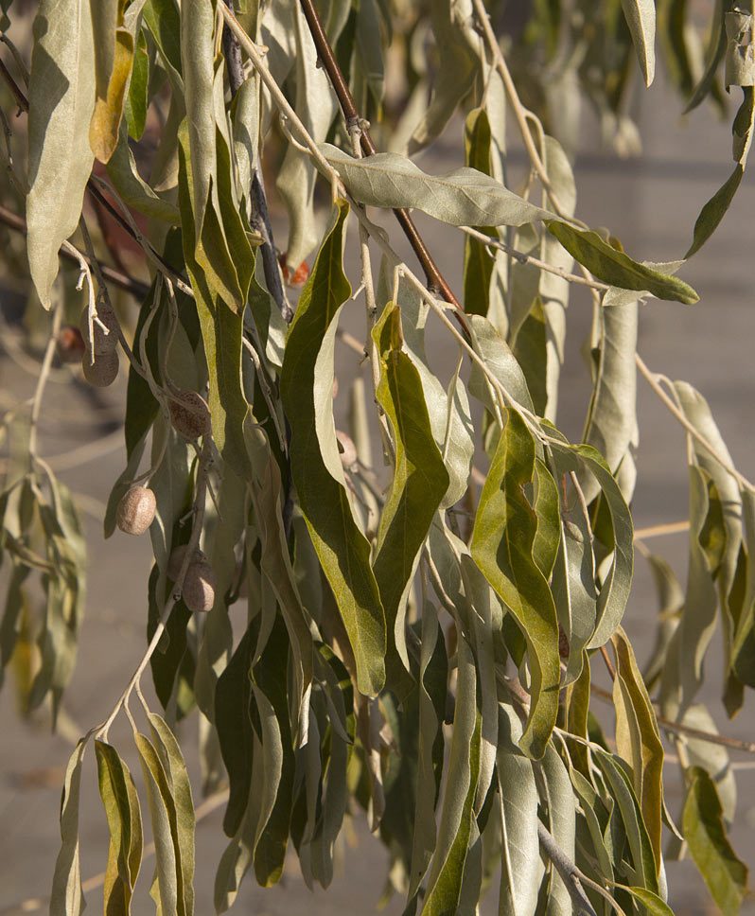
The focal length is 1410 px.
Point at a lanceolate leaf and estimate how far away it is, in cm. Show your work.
Location: (319, 478)
Edge pixels: (338, 205), (360, 690)
Apparent size = √((360 − 338)² + (690 − 205)²) = 485 px
Physical size ≈ 8.2 cm
Distance from the camera = focal length × physical size ÷ apparent size = 1410 × 8.2 ÷ 485 = 23.8 cm
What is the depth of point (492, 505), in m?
0.242
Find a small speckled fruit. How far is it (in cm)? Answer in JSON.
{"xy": [199, 586], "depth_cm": 27.5}
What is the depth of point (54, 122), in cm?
22.1
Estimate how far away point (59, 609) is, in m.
0.391
